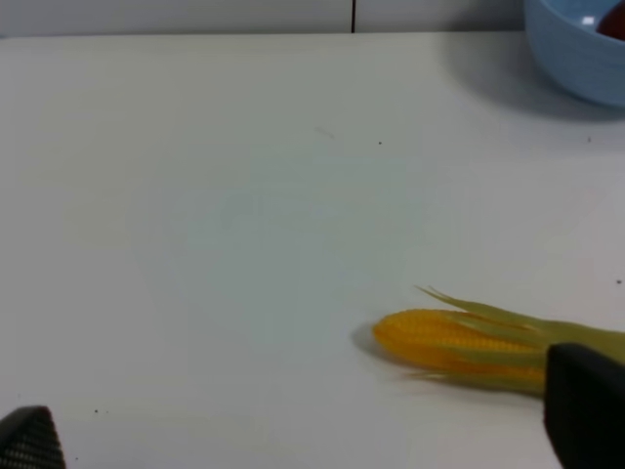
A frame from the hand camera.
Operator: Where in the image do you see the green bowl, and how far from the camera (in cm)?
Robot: I'd need a view that shows the green bowl, and this one doesn't.
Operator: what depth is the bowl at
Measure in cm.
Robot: 54.7 centimeters.
